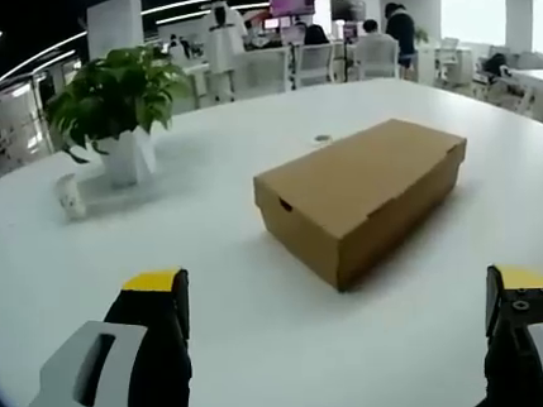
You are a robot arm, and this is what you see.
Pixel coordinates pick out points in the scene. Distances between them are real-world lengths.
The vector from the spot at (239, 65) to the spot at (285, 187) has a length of 78.6 in.
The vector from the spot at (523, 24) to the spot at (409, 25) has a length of 104.2 in.
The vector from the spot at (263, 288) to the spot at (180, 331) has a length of 9.4 in.
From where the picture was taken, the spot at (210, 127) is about 33.2 in away.
